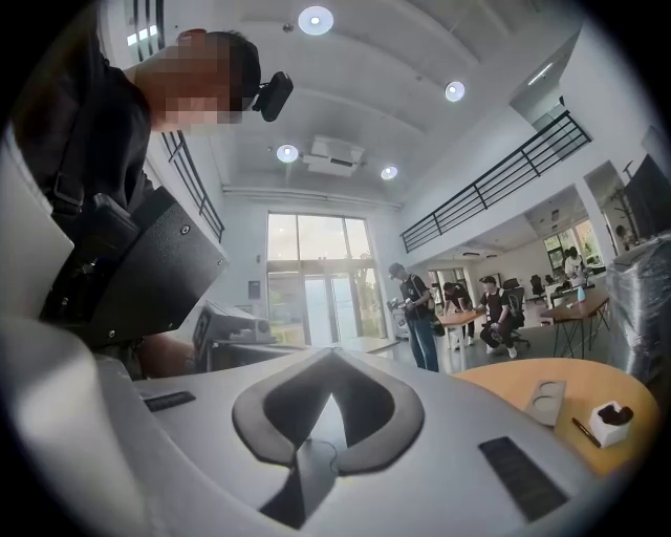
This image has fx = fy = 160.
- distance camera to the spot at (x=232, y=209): 16 feet
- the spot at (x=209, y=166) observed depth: 11 feet
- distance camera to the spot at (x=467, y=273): 26 feet
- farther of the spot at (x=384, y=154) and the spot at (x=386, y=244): the spot at (x=386, y=244)
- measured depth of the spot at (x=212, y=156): 11 feet
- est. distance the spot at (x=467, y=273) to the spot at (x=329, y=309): 28 feet
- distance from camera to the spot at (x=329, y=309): 19 feet
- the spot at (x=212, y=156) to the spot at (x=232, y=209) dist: 6 feet
